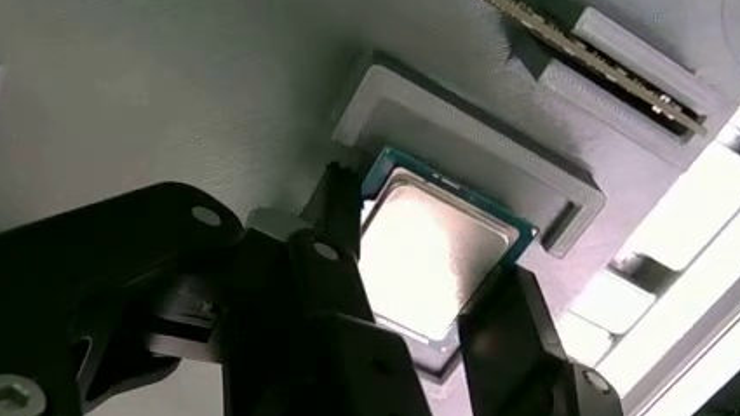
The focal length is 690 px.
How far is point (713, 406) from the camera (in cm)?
124.4
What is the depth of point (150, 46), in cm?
14.4
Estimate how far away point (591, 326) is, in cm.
18.9
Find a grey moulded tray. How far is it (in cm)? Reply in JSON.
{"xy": [397, 108], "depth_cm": 13.9}
